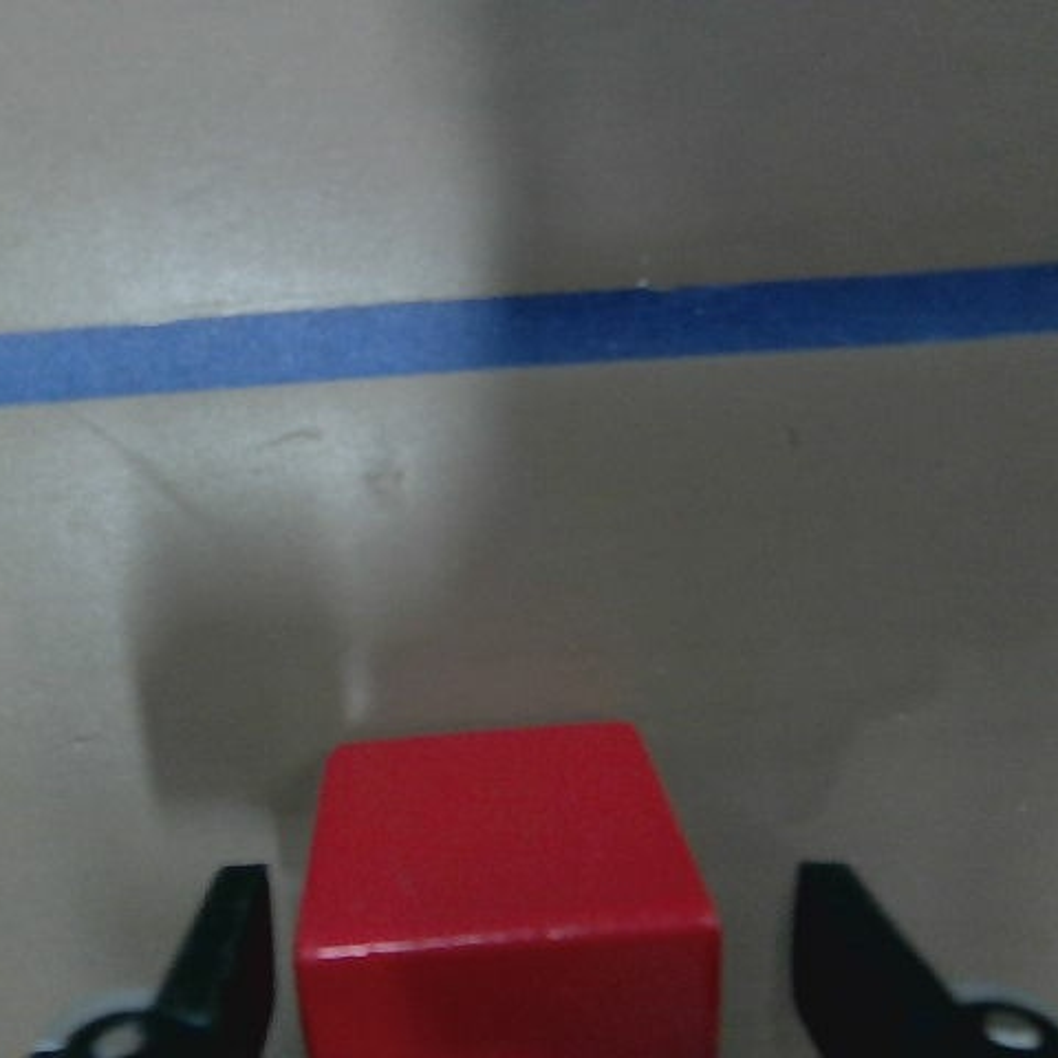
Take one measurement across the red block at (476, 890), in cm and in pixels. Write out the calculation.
True span ~ 5.2 cm
Opposite edges: (305, 890), (706, 890)
Apparent span = 706 - 305 = 401 px
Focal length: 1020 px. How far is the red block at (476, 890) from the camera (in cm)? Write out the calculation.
Distance = focal length * true span / apparent span = 1020 * 5.2 / 401 = 13.2 cm
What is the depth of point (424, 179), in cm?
14.8
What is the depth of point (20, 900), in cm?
18.0
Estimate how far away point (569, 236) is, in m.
0.15
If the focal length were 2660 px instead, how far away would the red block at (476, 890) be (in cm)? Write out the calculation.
Distance = focal length * true span / apparent span = 2660 * 5.2 / 401 = 34.5 cm
